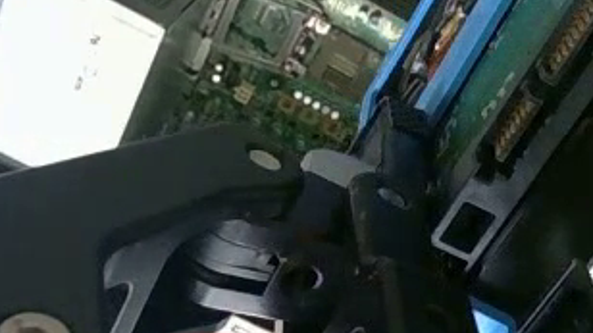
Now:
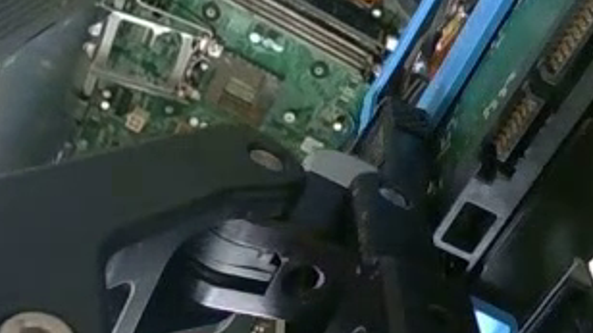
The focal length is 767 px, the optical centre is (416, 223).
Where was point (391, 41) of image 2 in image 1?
hidden
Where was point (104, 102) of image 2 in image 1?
[216, 76]
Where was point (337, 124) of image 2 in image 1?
hidden
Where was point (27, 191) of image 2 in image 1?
on the gripper
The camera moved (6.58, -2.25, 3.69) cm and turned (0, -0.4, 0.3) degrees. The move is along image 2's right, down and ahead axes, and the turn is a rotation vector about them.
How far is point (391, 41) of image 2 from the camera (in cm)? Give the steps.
Same point in image 1: hidden, so can't triangulate
Estimated depth ~ 45.4 cm
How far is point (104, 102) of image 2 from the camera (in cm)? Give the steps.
Same point in image 1: (216, 76)
Lens distortion: small
Without the rotation = (216, 76) rotated by (0, 0.4, -0.3) degrees = (221, 77)
Parallax in x = 221 - 104 = 117 px
Pixels from centre = 221 - 416 = -195 px
Depth = (focal length * move right - pixels from centre * move ahead) / parallax = (767 * 6.58 - (-195) * 3.69) / 117 = (5046.86 - (-719.55)) / 117 = 5766.41 / 117 = 49.3 cm
